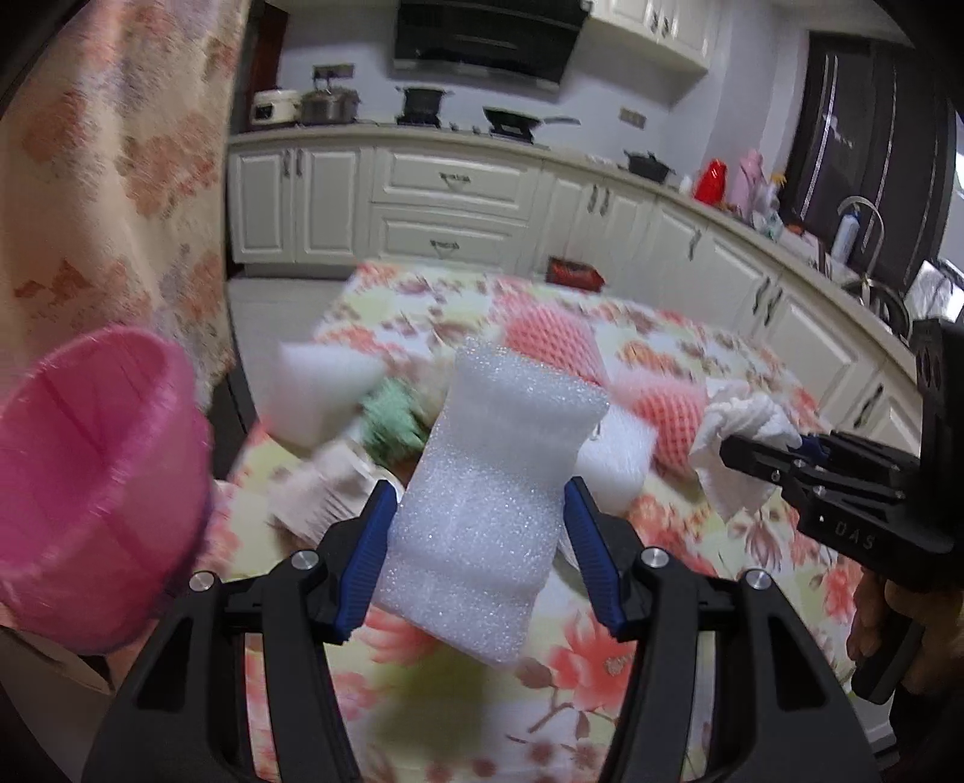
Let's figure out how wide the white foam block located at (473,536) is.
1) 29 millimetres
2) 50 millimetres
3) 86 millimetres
2

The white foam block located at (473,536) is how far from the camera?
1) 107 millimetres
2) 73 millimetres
1

